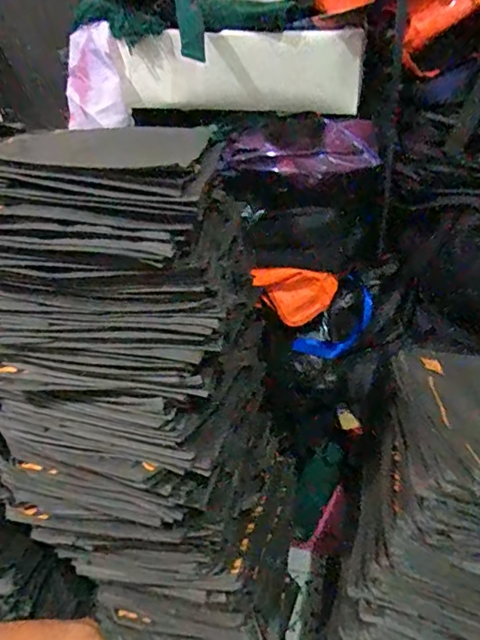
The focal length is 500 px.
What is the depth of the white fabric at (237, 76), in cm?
77.1
